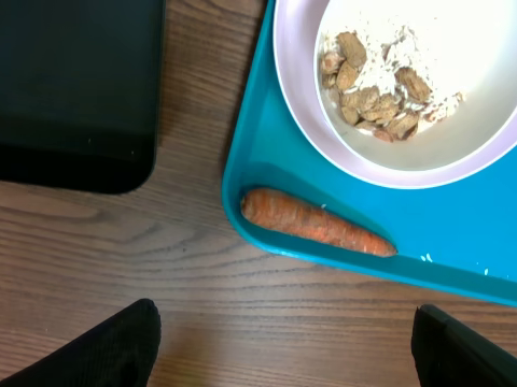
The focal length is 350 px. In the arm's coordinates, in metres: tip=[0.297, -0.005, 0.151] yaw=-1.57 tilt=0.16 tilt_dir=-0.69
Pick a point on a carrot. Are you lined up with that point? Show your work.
Carrot: pixel (276, 211)
Going straight down, the gripper lands at: (262, 169)
Gap right in the image ≈ 0.007 m
Gap up in the image ≈ -0.021 m
Image right, in the arm's axes = (cos(yaw), sin(yaw)) = (cos(-1.57), sin(-1.57)) = (0.001, -1.000)
Image up, in the arm's axes = (-sin(yaw), cos(yaw)) = (1.000, 0.001)
Move = gap right × image right + gap up × image up = 0.007 × (0.001, -1.000) + (-0.021) × (1.000, 0.001) = (-0.021, -0.007) m
Target = tip + move = (0.297, -0.005) + (-0.021, -0.007) = (0.276, -0.012) m
Length of the move = √((-0.021)² + (-0.007)²) = 0.022 m
Lined up (within 0.02 m)? 0.022 ≥ 0.02, so no
